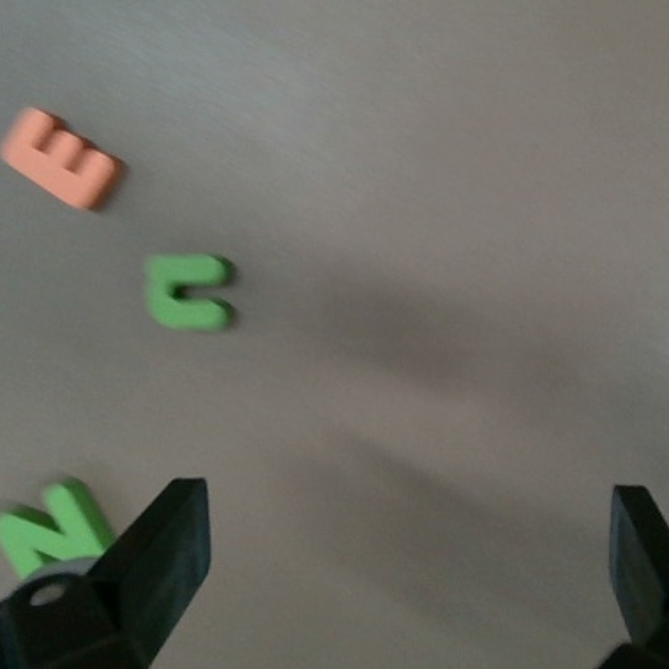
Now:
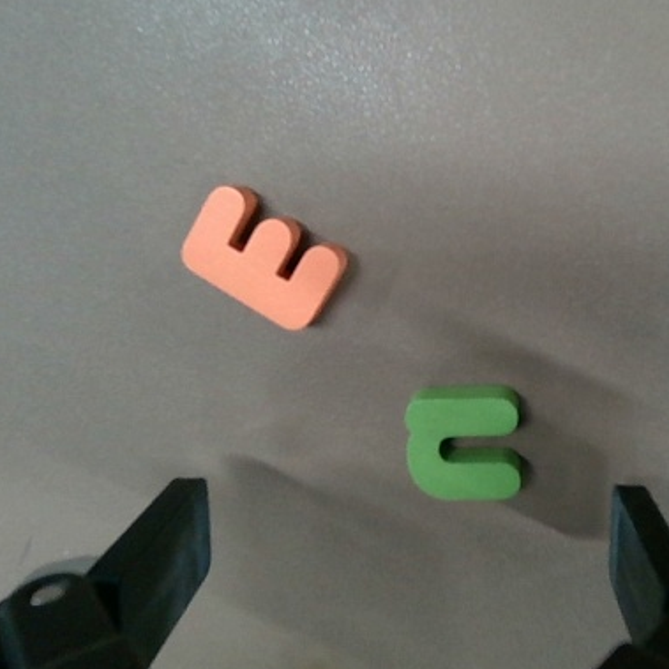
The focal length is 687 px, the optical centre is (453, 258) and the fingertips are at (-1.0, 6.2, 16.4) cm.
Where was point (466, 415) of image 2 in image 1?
[188, 268]
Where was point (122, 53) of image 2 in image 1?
out of view
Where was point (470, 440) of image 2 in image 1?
[189, 286]
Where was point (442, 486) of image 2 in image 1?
[167, 316]
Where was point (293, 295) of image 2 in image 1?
[77, 183]
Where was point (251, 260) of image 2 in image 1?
[47, 158]
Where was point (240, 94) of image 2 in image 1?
[53, 53]
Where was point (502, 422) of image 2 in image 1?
[212, 274]
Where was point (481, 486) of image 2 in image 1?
[196, 319]
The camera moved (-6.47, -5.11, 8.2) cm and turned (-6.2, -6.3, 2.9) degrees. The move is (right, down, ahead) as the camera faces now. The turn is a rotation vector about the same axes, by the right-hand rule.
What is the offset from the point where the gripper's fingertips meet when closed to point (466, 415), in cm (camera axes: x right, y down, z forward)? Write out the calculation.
Same point in image 1: (188, 268)
Lens distortion: small
With the camera's turn undone = (188, 268) rotated by (6.2, 6.3, -2.9) degrees = (270, 206)
Disparity in y = 206 - 415 = -209 px
Pixels from centre = 206 - 258 = -52 px
Depth = (focal length * move down - pixels from centre * move ahead) / disparity = (687 * (-5.11) - (-52) * 8.2) / (-209) = (-3510.57 - (-426.4)) / (-209) = -3084.17 / (-209) = 14.8 cm
Right of the camera = (x - centre x) * depth / focal length = (466 - 453) * 14.8 / 687 = 0.3 cm
Down from the camera = (y - centre y) * depth / focal length = (415 - 258) * 14.8 / 687 = 3.4 cm
Offset = (right, down, depth) - fingertips = (0.3, 3.4, 14.8) - (-1.0, 6.2, 16.4) = (1.3, -2.8, -1.6) cm
Between the fingers? no
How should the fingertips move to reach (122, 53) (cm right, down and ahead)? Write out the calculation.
Same point in image 1: out of view, so can't triangulate
Estimated depth ~ 14.7 cm
Right of the camera = (x - centre x) * depth / focal length = (122 - 453) * 14.7 / 687 = -7.1 cm
Down from the camera = (y - centre y) * depth / focal length = (53 - 258) * 14.7 / 687 = -4.4 cm
Offset = (right, down, depth) - fingertips = (-7.1, -4.4, 14.7) - (-1.0, 6.2, 16.4) = (-6.1, -10.6, -1.7) cm
Between the fingers? no
